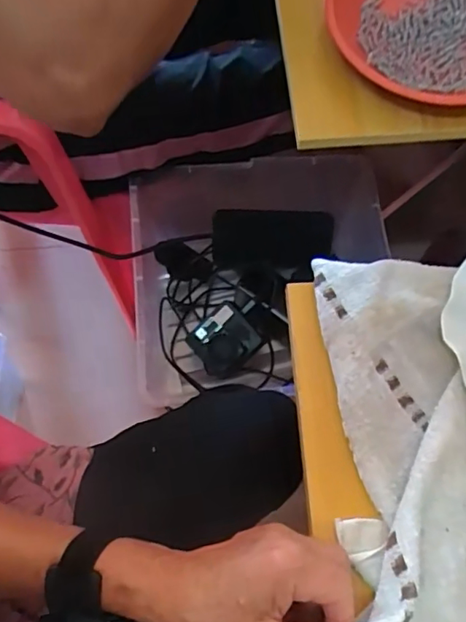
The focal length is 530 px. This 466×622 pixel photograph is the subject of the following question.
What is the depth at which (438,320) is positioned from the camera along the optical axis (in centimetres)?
41.2

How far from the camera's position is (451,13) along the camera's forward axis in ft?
1.682

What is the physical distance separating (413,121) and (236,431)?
315 millimetres

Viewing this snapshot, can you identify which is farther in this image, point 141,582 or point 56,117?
point 56,117

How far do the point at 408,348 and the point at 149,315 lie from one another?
466mm

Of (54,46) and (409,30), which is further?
(409,30)

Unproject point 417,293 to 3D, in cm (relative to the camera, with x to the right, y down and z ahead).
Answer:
(14.9, -1.3, 42.7)

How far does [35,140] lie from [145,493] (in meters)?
0.353

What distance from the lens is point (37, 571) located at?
0.305 m

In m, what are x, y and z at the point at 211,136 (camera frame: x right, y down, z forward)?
(-0.025, -0.202, 0.655)

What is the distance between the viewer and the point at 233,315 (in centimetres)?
67.1

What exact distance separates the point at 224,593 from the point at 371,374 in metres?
0.198

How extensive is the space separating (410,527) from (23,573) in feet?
0.797

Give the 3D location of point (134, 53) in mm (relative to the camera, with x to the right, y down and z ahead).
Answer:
(-63, -163, 363)

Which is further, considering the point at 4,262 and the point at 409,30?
the point at 4,262

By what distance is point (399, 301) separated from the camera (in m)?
0.420

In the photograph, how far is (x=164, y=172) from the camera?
2.201ft

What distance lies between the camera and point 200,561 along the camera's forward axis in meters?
0.304

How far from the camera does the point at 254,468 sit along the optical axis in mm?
491

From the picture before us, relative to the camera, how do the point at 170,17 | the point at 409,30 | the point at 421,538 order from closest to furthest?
the point at 421,538 < the point at 170,17 < the point at 409,30

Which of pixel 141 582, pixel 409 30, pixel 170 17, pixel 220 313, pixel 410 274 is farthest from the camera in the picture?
pixel 220 313

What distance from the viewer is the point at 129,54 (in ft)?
1.183

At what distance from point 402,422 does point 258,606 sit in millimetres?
179
